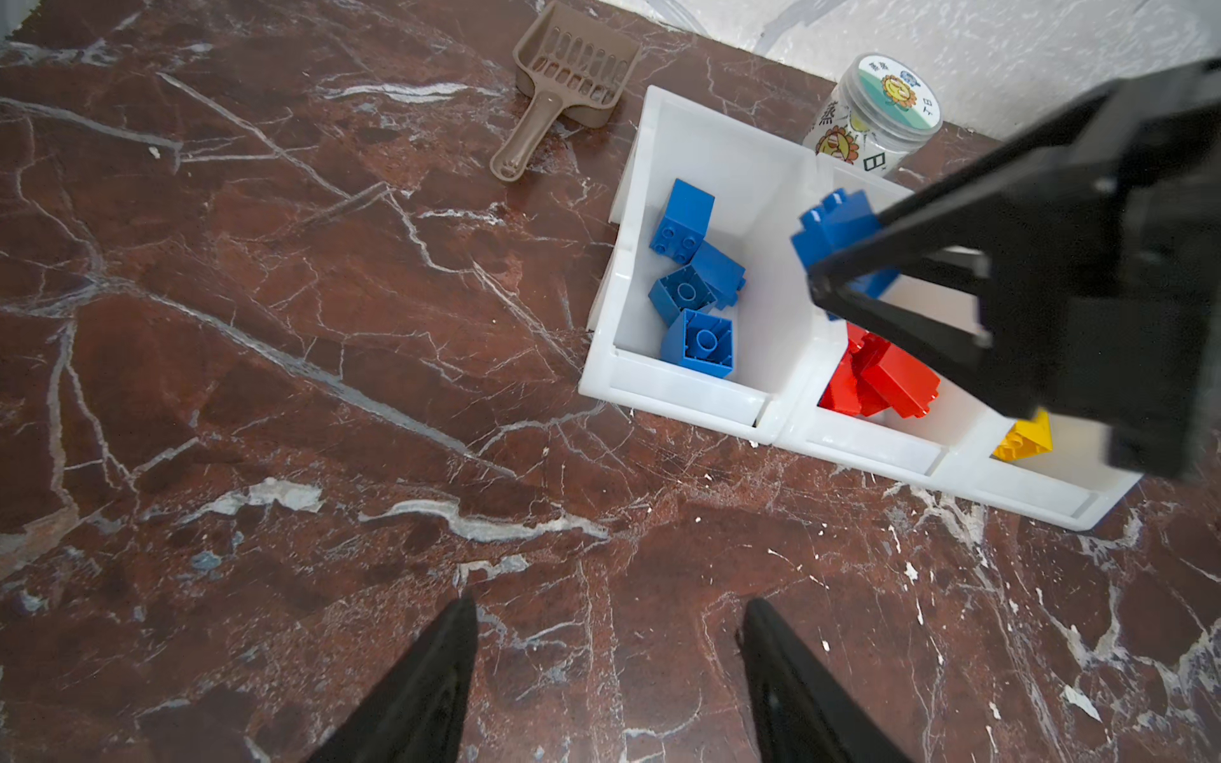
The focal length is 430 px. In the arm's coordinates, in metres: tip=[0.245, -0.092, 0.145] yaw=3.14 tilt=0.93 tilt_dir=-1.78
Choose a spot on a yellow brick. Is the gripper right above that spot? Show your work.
Yellow brick: at (1024, 439)
Where the gripper would land: (529, 609)
Offset right in the picture ~ 0.343 m
Offset up in the picture ~ 0.099 m
Picture right, in the arm's axes = (cos(yaw), sin(yaw)) = (cos(3.14), sin(3.14)) = (-1.000, 0.002)
Picture up, in the arm's axes = (-sin(yaw), cos(yaw)) = (-0.002, -1.000)
Move = offset right * picture right + offset up * picture up = 0.343 * (-1.000, 0.002) + 0.099 * (-0.002, -1.000) = (-0.343, -0.098) m
Goal = tip + move = (0.245, -0.092) + (-0.343, -0.098) = (-0.098, -0.190) m
Length of the move = sqrt((-0.343)**2 + (-0.098)**2) = 0.357 m
Lined up (within 0.02 m)? 0.357 >= 0.02, so no
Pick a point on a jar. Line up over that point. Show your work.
Jar: at (872, 112)
Where the gripper would land: (529, 609)
Offset right in the picture ~ 0.225 m
Offset up in the picture ~ 0.313 m
Picture right, in the arm's axes = (cos(yaw), sin(yaw)) = (cos(3.14), sin(3.14)) = (-1.000, 0.002)
Picture up, in the arm's axes = (-sin(yaw), cos(yaw)) = (-0.002, -1.000)
Move = offset right * picture right + offset up * picture up = 0.225 * (-1.000, 0.002) + 0.313 * (-0.002, -1.000) = (-0.226, -0.313) m
Goal = tip + move = (0.245, -0.092) + (-0.226, -0.313) = (0.019, -0.405) m
Length of the move = sqrt((-0.226)**2 + (-0.313)**2) = 0.386 m
Lined up to begin with (within 0.02 m)? 0.386 >= 0.02, so no
